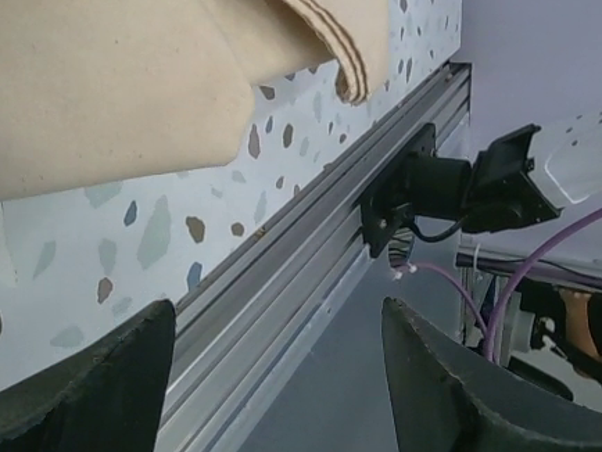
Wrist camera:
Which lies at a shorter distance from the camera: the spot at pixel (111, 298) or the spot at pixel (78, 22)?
The spot at pixel (78, 22).

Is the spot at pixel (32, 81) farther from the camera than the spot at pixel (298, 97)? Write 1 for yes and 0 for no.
0

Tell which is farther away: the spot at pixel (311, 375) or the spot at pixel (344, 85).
The spot at pixel (311, 375).

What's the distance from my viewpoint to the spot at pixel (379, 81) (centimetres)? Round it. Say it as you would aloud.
Twenty-eight centimetres.

